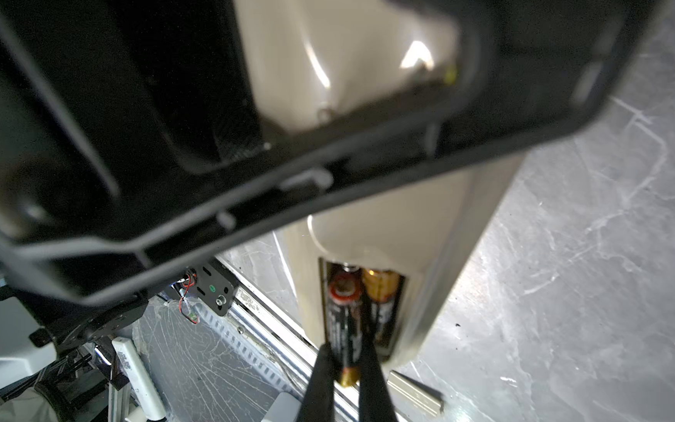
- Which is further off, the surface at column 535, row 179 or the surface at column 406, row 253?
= surface at column 535, row 179
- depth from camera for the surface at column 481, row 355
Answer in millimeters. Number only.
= 233
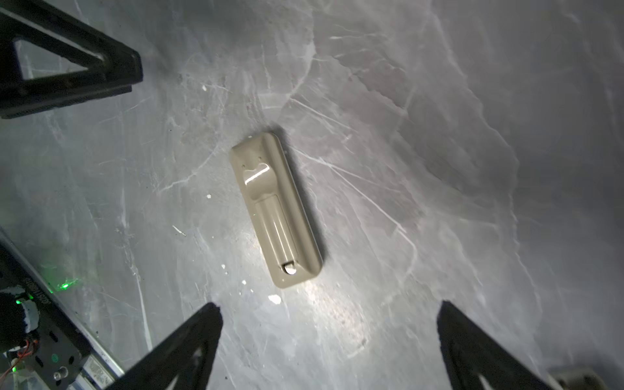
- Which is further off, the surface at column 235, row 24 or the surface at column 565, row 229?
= surface at column 235, row 24
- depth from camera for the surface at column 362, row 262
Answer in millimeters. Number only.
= 203
